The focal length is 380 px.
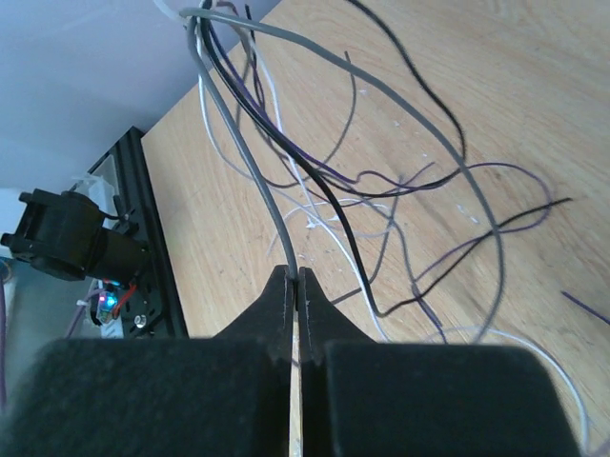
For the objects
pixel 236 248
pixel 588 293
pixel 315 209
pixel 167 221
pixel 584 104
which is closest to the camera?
pixel 588 293

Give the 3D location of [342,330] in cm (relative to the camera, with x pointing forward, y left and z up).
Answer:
(8.4, -0.8, -2.3)

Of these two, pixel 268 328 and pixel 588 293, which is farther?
pixel 588 293

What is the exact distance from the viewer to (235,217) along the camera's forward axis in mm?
441

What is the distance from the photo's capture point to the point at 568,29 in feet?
1.029

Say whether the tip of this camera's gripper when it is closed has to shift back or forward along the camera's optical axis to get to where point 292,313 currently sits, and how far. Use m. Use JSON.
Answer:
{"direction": "back", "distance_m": 0.050}

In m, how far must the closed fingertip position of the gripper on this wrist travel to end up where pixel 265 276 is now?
0.238

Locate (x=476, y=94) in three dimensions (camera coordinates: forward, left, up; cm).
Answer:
(33.6, -15.2, 12.3)

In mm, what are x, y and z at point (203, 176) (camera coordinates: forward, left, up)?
(506, 141, 73)

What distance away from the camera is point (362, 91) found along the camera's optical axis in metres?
0.412

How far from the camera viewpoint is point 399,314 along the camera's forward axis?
0.972ft

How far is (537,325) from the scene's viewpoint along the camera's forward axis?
9.67 inches

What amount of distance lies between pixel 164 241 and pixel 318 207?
23.8cm

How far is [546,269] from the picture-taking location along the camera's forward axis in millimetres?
255

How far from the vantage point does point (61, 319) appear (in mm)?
557

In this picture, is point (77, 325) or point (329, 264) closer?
point (329, 264)

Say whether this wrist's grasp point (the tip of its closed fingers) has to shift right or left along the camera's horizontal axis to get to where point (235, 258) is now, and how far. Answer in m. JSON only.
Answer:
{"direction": "left", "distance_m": 0.074}

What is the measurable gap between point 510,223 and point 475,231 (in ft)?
0.083

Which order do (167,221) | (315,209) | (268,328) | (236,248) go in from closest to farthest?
(268,328), (315,209), (236,248), (167,221)

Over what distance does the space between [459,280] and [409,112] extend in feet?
0.571

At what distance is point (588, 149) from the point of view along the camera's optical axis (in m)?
0.270

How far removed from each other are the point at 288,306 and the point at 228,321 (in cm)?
30.4

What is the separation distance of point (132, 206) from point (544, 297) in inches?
20.79

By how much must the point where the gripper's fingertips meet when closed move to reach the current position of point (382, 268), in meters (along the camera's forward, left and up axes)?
(0.170, -0.070, -0.014)

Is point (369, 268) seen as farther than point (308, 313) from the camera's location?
Yes

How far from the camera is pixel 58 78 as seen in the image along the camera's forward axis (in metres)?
0.592

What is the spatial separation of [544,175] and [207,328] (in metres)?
0.341
